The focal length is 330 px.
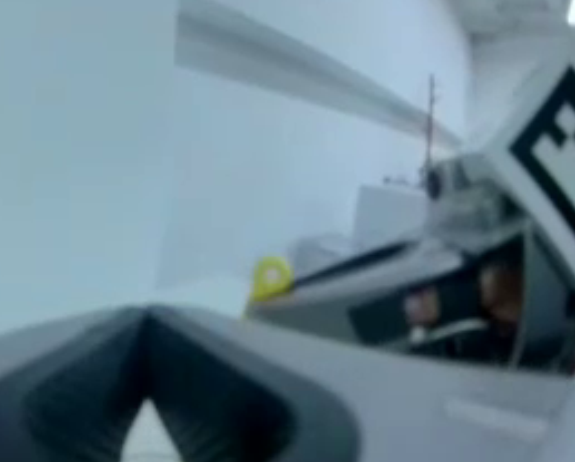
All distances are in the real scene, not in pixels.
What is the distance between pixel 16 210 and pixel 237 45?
2.766 feet

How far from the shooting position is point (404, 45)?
1.864 m

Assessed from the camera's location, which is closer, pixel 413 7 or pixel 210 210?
pixel 210 210

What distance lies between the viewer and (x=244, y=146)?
1.089 m

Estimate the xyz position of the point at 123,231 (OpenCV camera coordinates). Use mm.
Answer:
(-314, 11, 614)

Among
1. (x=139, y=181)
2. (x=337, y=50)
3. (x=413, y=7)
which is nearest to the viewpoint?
(x=139, y=181)

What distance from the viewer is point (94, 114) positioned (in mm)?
496

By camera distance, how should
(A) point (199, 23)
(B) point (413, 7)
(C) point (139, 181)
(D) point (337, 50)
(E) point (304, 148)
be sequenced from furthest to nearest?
(B) point (413, 7)
(E) point (304, 148)
(D) point (337, 50)
(A) point (199, 23)
(C) point (139, 181)

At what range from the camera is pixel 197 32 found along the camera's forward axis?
82.6 cm

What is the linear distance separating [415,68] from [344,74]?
0.913 metres

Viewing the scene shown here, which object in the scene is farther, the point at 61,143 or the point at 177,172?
the point at 177,172

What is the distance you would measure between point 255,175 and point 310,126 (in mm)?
404

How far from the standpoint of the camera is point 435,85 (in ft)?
8.338

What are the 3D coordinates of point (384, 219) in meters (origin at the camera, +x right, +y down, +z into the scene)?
(0.379, -0.036, 1.416)

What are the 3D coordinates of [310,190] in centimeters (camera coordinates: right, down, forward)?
(10.2, -16.8, 150.6)

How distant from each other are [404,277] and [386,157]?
2.221 metres

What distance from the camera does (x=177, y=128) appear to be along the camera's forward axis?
2.786 ft

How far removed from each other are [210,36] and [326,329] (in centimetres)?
96.4

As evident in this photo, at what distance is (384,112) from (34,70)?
2038mm

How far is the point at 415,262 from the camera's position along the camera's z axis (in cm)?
14.0

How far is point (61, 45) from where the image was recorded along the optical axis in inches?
15.98

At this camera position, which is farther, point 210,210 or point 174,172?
point 210,210

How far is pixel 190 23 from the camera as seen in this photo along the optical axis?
798mm
